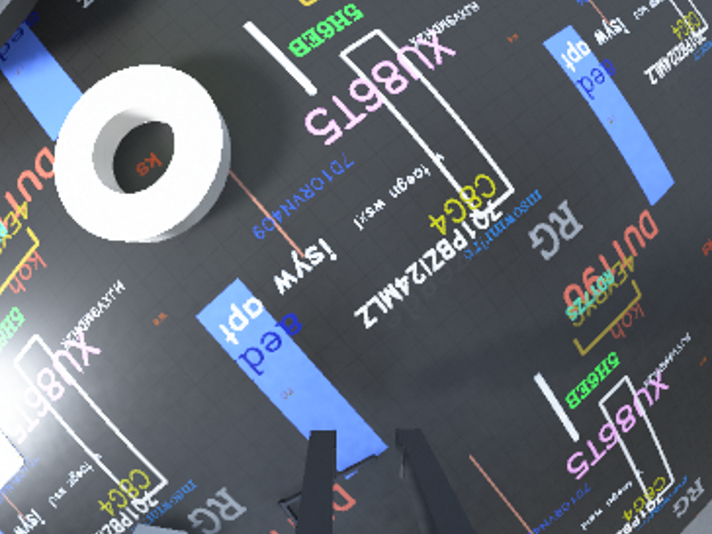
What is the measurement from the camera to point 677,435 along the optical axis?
7.56 inches

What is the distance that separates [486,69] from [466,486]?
179 millimetres

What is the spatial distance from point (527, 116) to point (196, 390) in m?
0.18

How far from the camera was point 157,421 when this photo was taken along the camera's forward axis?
16.3 centimetres

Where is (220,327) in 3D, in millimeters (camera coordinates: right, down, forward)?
(-52, 22, 166)

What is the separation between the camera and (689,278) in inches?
7.46

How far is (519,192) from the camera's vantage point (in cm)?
17.8

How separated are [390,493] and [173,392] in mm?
100

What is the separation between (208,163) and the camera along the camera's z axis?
146 mm

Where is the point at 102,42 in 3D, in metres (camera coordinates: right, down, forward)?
(-0.104, -0.101, 0.158)

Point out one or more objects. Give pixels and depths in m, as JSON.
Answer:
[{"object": "hex key", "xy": [341, 474], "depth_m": 0.169}]

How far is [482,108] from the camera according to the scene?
0.17 m

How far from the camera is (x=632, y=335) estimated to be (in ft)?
0.61

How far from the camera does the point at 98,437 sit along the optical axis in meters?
0.16
